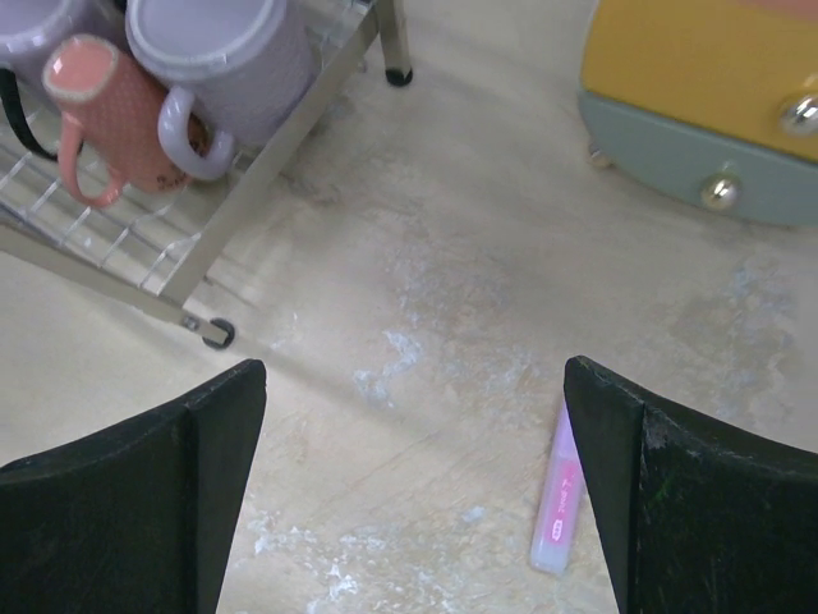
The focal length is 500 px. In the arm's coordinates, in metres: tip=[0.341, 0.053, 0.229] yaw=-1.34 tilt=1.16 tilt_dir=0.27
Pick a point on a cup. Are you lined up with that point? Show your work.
Cup: at (35, 26)
Where the gripper would land, going straight down: (443, 414)
Offset right in the picture ≈ -0.238 m
Offset up in the picture ≈ 0.222 m
Picture right, in the arm's axes = (cos(yaw), sin(yaw)) = (cos(-1.34), sin(-1.34)) = (0.229, -0.973)
Picture up, in the arm's axes = (-sin(yaw), cos(yaw)) = (0.973, 0.229)
Move = offset right * picture right + offset up * picture up = -0.238 * (0.229, -0.973) + 0.222 * (0.973, 0.229) = (0.162, 0.282) m
Goal = tip + move = (0.341, 0.053) + (0.162, 0.282) = (0.503, 0.335) m
Length of the move = sqrt(0.162^2 + 0.282^2) = 0.325 m
Lined up (within 0.02 m)? 0.325 >= 0.02, so no
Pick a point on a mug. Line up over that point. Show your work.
Mug: at (109, 101)
Where the gripper would land, going straight down: (443, 414)
Offset right in the picture ≈ -0.188 m
Offset up in the picture ≈ 0.171 m
Picture right, in the arm's axes = (cos(yaw), sin(yaw)) = (cos(-1.34), sin(-1.34)) = (0.229, -0.973)
Picture up, in the arm's axes = (-sin(yaw), cos(yaw)) = (0.973, 0.229)
Move = offset right * picture right + offset up * picture up = -0.188 * (0.229, -0.973) + 0.171 * (0.973, 0.229) = (0.123, 0.222) m
Goal = tip + move = (0.341, 0.053) + (0.123, 0.222) = (0.464, 0.275) m
Length of the move = sqrt(0.123^2 + 0.222^2) = 0.254 m
Already lined up (within 0.02 m)? 0.254 >= 0.02, so no
